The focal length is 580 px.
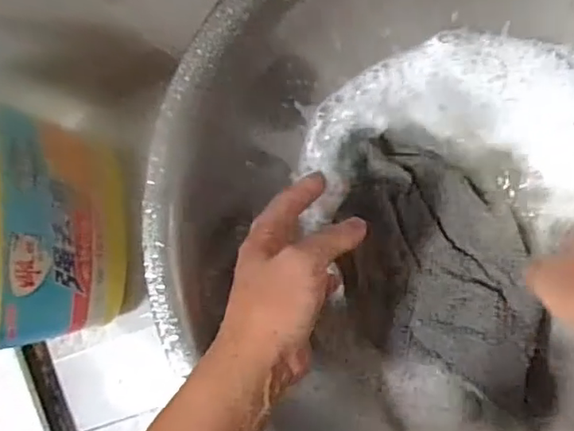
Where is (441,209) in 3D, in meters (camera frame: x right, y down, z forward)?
(0.137, -0.004, 0.490)

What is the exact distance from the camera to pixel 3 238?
40.9 centimetres

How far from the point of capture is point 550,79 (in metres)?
0.481

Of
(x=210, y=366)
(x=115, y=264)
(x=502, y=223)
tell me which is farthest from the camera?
(x=115, y=264)

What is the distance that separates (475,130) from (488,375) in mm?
210

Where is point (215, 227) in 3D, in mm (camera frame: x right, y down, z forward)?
(-53, 11, 462)

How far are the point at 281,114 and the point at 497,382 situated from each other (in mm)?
291

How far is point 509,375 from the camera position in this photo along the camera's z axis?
17.58 inches

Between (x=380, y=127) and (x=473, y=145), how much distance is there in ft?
0.269

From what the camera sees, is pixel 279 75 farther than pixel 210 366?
Yes

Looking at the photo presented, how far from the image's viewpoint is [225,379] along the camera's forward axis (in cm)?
33.6

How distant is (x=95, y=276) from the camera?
512 mm

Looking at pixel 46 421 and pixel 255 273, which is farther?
pixel 46 421

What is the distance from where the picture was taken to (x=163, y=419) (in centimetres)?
33.5

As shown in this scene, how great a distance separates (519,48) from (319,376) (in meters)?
0.333

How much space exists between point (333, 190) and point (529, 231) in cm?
17.7

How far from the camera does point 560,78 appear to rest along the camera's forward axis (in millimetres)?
479

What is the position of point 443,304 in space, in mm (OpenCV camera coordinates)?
(138, 78, 483)

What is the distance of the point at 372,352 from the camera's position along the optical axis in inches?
19.85

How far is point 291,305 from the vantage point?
1.155 feet

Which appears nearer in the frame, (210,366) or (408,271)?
(210,366)

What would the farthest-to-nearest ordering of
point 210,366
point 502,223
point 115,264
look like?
1. point 115,264
2. point 502,223
3. point 210,366

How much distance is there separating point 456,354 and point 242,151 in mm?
249
